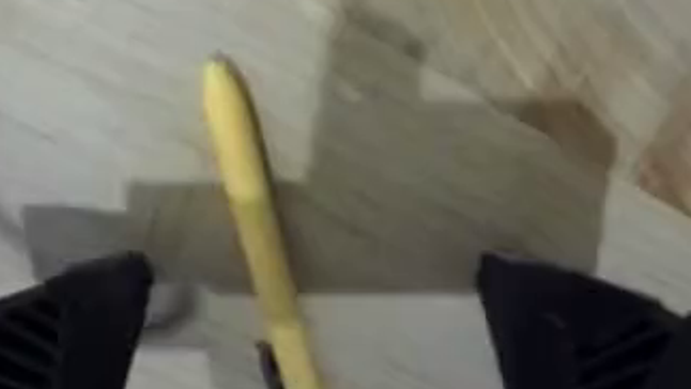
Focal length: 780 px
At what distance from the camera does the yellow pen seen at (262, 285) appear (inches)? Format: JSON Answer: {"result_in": 7.9}
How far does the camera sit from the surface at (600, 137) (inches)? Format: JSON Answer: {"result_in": 7.5}
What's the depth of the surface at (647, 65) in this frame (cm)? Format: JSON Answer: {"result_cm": 18.4}
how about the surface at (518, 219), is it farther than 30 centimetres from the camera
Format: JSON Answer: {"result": false}
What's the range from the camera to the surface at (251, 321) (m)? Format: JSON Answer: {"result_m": 0.213}
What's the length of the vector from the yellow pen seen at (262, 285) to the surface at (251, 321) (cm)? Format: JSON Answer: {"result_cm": 1.9}
